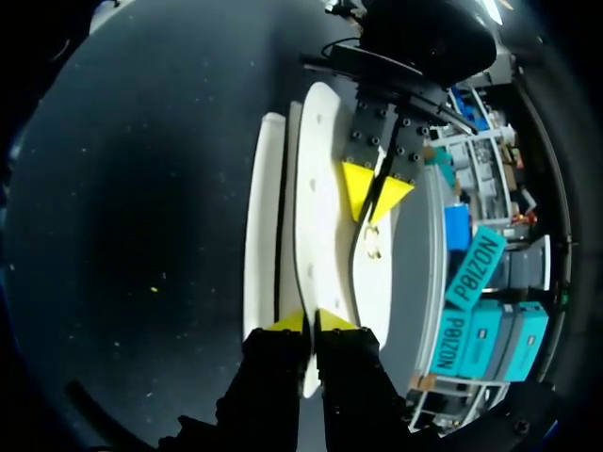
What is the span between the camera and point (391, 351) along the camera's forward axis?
0.285 meters

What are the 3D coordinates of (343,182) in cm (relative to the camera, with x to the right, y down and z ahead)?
(2.2, -3.5, 13.2)

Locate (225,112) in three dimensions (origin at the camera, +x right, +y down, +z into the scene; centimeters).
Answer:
(-6.1, -8.7, 11.4)

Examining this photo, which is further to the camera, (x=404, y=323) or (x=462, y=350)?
(x=462, y=350)

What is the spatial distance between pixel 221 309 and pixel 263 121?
14.0cm

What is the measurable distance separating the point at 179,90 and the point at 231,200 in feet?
0.300

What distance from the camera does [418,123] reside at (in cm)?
10.8

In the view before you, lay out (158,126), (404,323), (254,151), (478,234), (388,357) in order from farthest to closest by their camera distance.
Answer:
1. (478,234)
2. (404,323)
3. (388,357)
4. (254,151)
5. (158,126)

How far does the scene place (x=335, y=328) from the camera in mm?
86

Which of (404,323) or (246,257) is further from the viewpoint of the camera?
(404,323)

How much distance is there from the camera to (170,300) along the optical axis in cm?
8.8

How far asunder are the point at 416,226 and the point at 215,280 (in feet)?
1.279

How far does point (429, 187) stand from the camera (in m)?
0.780

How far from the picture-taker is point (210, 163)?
10.9cm

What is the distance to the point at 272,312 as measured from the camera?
5.11 inches

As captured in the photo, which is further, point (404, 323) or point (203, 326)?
point (404, 323)

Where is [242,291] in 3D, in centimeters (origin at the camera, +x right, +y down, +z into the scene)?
(-4.5, 3.8, 12.2)

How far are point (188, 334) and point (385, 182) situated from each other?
6.18 inches

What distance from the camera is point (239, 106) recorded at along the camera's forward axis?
0.122 metres

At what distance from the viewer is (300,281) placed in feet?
0.316

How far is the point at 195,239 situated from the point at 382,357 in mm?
310

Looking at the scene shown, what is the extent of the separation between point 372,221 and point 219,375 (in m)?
0.152

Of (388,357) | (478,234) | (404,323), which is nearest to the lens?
(388,357)
